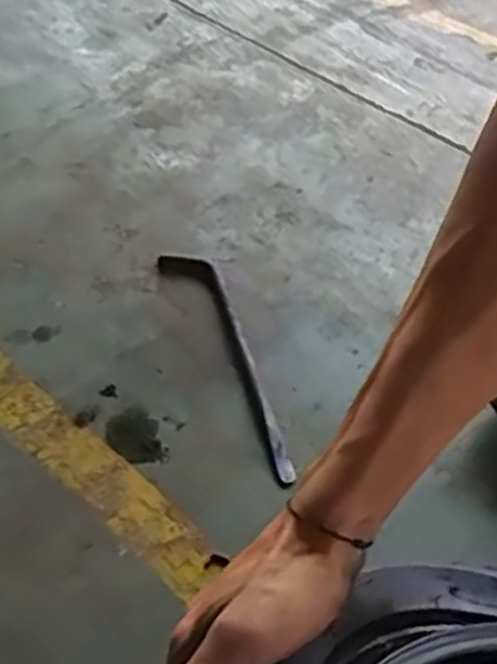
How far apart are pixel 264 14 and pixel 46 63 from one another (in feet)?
1.05

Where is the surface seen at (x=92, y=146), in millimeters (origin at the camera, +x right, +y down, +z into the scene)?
(-172, -205, 923)

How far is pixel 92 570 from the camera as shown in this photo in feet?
1.88

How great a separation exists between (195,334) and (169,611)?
25.5cm

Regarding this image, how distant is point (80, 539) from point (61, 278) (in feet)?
0.92

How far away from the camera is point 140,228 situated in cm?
83.1

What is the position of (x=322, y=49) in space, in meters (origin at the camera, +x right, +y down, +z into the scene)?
(0.101, -0.380, 1.100)

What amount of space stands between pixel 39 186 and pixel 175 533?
43.3 cm

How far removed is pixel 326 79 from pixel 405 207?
0.896 ft

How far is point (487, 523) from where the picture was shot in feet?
1.98

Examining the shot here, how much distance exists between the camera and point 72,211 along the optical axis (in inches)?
32.79

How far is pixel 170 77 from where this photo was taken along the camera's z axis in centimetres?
103.8

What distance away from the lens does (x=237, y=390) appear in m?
0.68

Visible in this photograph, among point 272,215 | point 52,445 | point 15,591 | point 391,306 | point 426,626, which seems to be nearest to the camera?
point 426,626

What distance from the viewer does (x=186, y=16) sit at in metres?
1.15

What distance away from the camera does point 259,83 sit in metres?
1.03

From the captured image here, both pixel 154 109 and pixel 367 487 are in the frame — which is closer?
pixel 367 487

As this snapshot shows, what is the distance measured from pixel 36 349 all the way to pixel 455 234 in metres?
0.48

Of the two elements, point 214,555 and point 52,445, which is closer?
point 214,555

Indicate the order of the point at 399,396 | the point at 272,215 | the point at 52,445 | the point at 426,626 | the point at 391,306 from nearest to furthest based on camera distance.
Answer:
the point at 399,396 < the point at 426,626 < the point at 52,445 < the point at 391,306 < the point at 272,215

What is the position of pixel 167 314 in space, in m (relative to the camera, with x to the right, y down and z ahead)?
(-0.073, -0.015, 0.741)

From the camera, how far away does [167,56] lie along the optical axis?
3.515 feet
